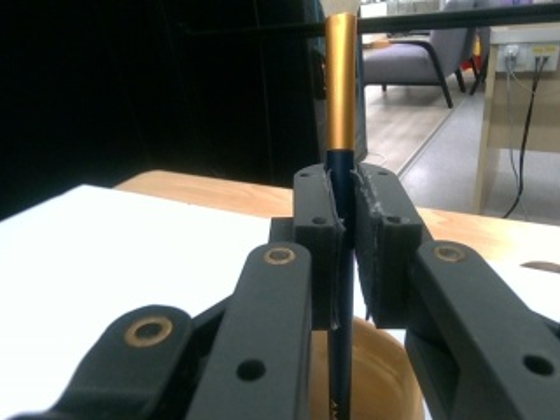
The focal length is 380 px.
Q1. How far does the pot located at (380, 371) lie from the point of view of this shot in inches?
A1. 5.5

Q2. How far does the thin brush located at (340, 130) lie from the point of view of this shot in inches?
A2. 4.1

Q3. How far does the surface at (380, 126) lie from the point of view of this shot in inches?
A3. 111.0

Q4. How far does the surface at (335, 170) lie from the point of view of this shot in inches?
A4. 4.1

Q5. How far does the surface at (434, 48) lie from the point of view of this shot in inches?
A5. 114.1

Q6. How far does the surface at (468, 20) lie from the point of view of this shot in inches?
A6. 33.4

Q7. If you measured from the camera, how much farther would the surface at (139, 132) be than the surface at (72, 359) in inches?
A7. 43.9

